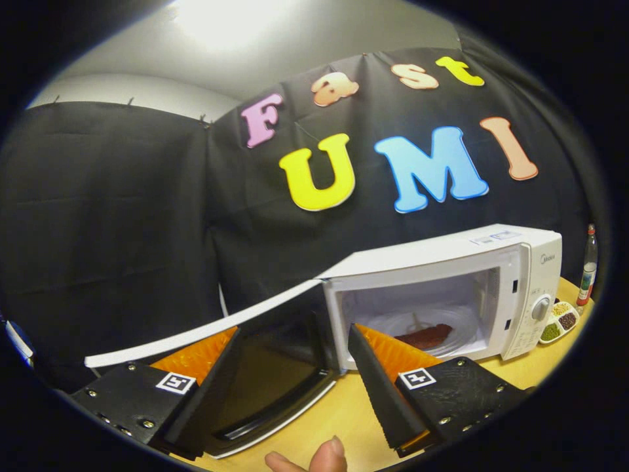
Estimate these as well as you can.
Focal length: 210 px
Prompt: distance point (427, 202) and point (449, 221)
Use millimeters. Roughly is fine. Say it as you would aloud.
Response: One hundred three millimetres.

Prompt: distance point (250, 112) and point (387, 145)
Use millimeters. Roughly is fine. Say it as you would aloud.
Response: Eight hundred eight millimetres.

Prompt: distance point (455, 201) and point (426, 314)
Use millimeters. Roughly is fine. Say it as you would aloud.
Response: Four hundred twenty-nine millimetres.

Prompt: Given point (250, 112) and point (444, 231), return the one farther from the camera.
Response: Point (250, 112).

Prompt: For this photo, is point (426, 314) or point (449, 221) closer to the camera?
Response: Point (426, 314).

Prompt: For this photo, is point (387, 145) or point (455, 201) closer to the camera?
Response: Point (455, 201).

